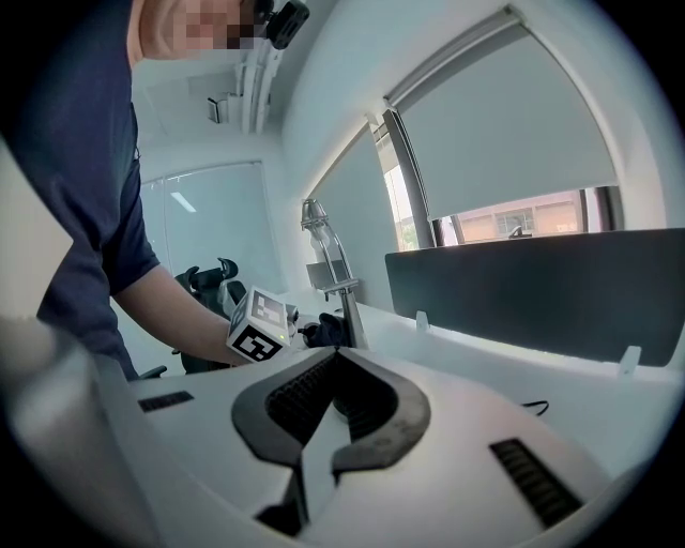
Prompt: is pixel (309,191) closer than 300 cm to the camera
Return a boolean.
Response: True

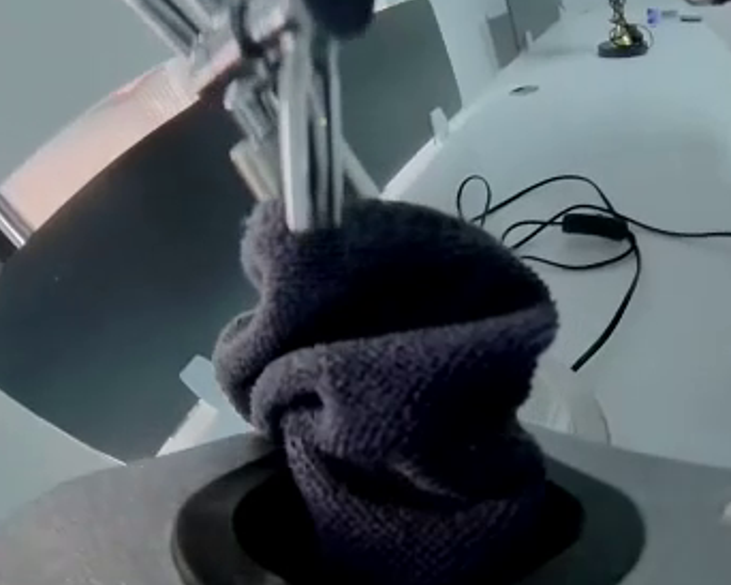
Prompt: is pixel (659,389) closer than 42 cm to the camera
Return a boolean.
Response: True

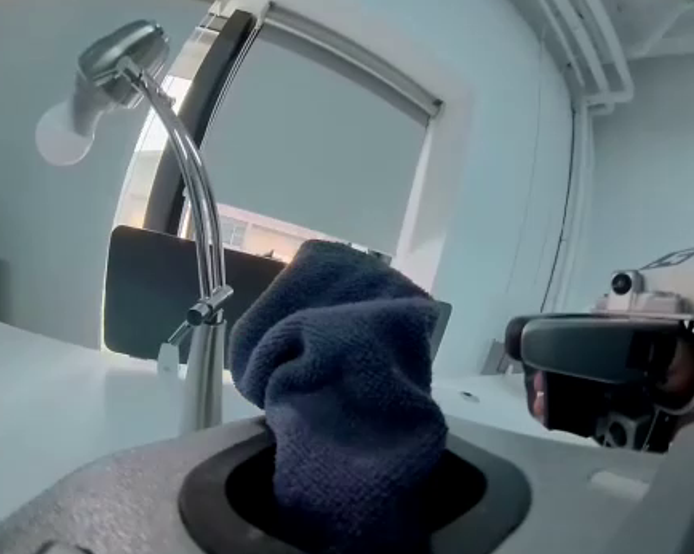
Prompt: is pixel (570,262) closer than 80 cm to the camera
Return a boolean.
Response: False

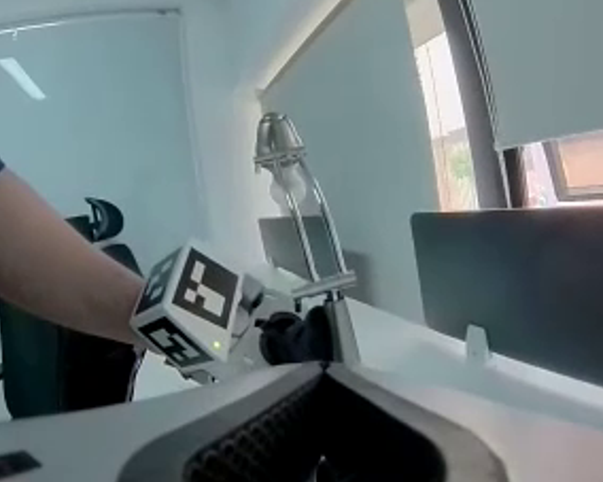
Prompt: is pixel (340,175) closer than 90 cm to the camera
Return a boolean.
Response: False

